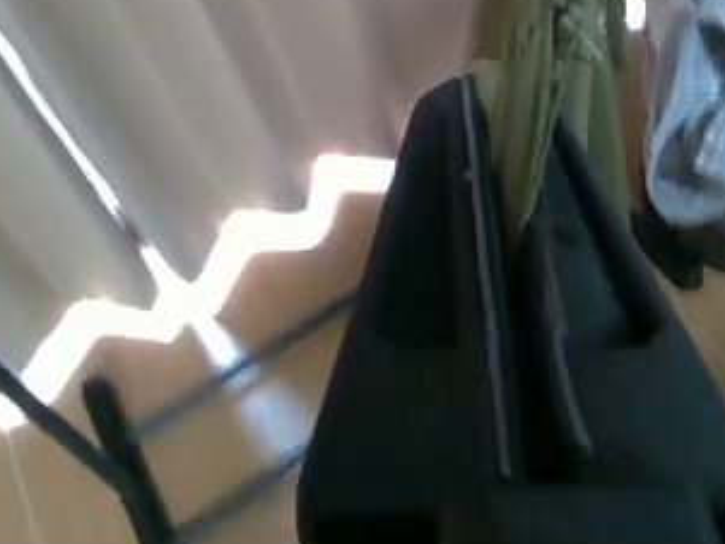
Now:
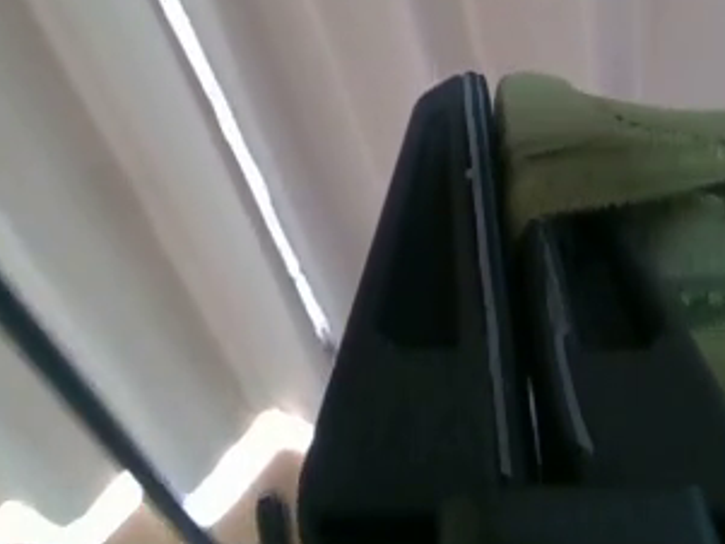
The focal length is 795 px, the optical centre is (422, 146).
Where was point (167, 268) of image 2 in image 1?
out of view
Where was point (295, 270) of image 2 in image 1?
[73, 146]
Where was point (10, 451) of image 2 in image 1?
out of view
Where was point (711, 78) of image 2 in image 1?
out of view
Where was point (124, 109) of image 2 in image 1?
out of view
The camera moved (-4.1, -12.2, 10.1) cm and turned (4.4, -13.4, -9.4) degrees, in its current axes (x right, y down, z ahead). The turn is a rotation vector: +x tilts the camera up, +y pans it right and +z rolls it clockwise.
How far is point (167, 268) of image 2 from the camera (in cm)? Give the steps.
Match in image 1: out of view, so can't triangulate
Depth by eye ≈ 89.4 cm
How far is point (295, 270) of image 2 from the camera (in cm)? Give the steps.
Match in image 1: (73, 146)
Lens distortion: small
With the camera's turn undone = (73, 146) rotated by (-4.4, 13.4, 9.4) degrees = (276, 166)
Shift in y = 166 - 270 = -104 px
Pixels from centre = 166 - 146 = 20 px
Depth = (focal length · move down - pixels from centre · move ahead) / shift = (795 · (-12.2) - 20 · 10.1) / (-104) = (-9699 - 202) / (-104) = -9901 / (-104) = 95.2 cm
